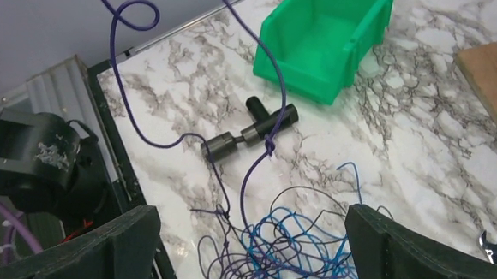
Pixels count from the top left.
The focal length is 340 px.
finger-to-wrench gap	11.8 inches
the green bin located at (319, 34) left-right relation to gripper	right
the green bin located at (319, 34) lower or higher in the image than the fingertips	higher
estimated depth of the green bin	19.9 inches
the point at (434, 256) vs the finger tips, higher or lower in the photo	lower
